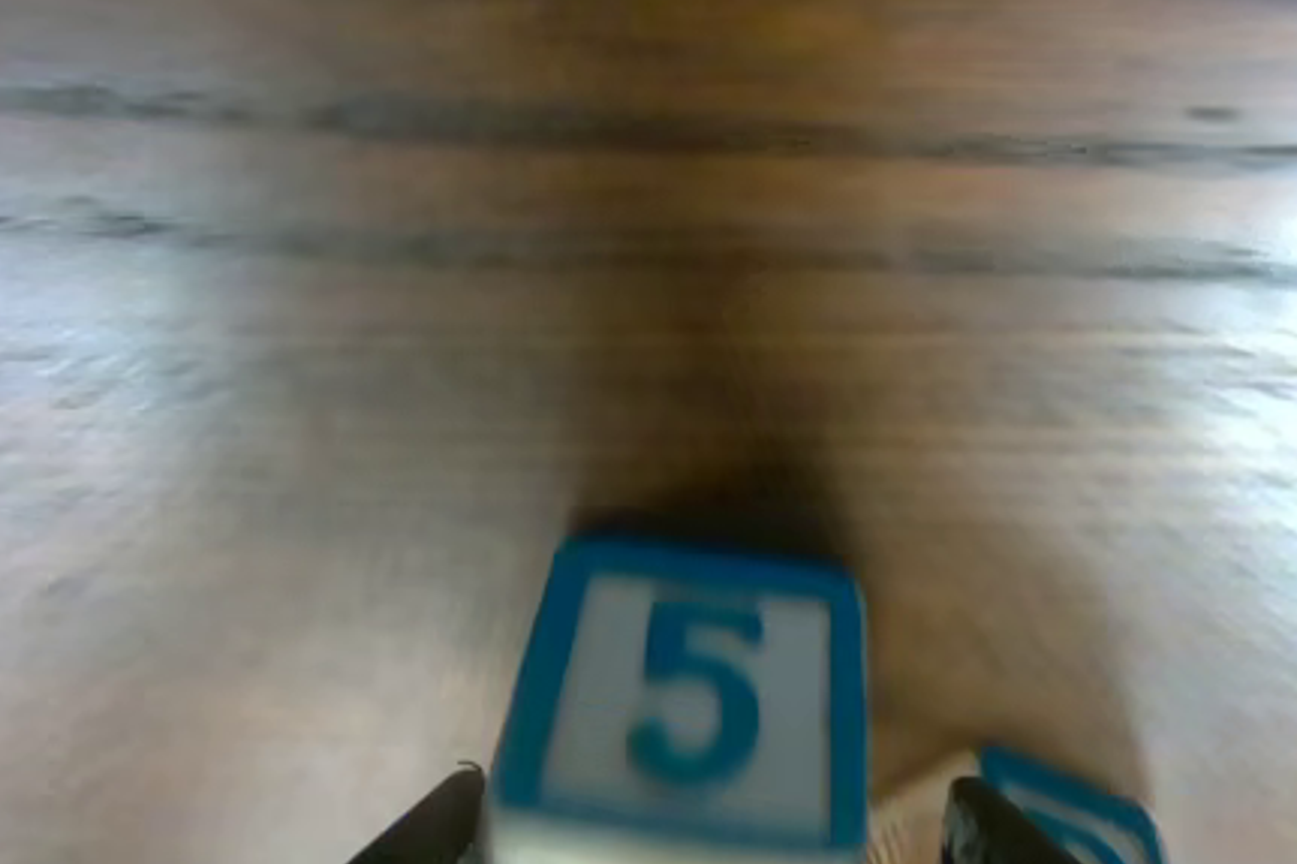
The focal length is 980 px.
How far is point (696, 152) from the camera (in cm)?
6.9
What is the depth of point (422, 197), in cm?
7.3
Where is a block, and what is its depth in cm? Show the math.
Location: (678, 805)
Edge pixels: (498, 754), (866, 800)
Size in the image = √((866 - 498)² + (800 - 754)²) = 371 px
Actual size ≈ 2.9 cm
Depth = focal length · actual size / size in the image = 980 · 2.9 / 371 = 7.7 cm
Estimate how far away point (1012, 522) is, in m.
0.090
